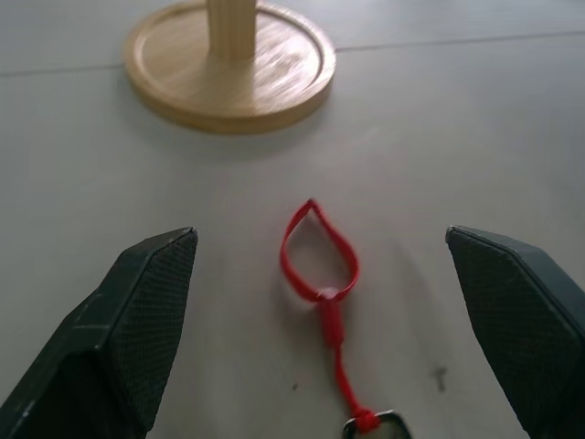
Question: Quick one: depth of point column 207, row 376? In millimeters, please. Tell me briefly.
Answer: It's 114 millimeters away.

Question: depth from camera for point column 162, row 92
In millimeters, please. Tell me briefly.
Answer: Maybe 193 millimeters.

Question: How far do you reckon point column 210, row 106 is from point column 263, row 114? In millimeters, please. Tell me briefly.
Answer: ~28 millimeters

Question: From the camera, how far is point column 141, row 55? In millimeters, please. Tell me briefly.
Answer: 216 millimeters from the camera.

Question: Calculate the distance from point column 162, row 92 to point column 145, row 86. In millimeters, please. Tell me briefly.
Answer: I get 13 millimeters.

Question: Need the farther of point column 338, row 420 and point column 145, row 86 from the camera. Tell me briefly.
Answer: It's point column 145, row 86.

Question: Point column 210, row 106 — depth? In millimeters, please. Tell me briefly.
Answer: It's roughly 189 millimeters from the lens.

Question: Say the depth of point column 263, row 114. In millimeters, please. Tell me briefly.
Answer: Looks like 192 millimeters.

